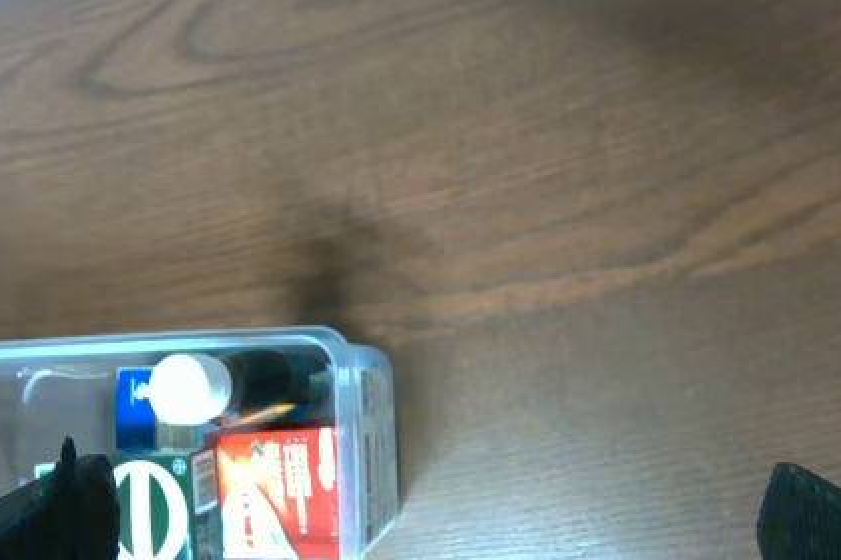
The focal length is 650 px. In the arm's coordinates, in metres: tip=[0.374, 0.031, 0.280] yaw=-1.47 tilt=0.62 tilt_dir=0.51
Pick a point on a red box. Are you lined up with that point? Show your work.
Red box: at (275, 466)
Spot straight below the gripper: (578, 403)
Offset right in the image ≈ -0.150 m
Offset up in the image ≈ -0.032 m
Image right, in the arm's axes = (cos(yaw), sin(yaw)) = (cos(-1.47), sin(-1.47)) = (0.101, -0.995)
Image up, in the arm's axes = (-sin(yaw), cos(yaw)) = (0.995, 0.101)
Move = offset right × image right + offset up × image up = -0.150 × (0.101, -0.995) + (-0.032) × (0.995, 0.101) = (-0.047, 0.146) m
New position = tip + move = (0.374, 0.031) + (-0.047, 0.146) = (0.327, 0.177) m
Distance to move = √((-0.047)² + 0.146²) = 0.153 m
Lined up (within 0.02 m)? 0.153 ≥ 0.02, so no
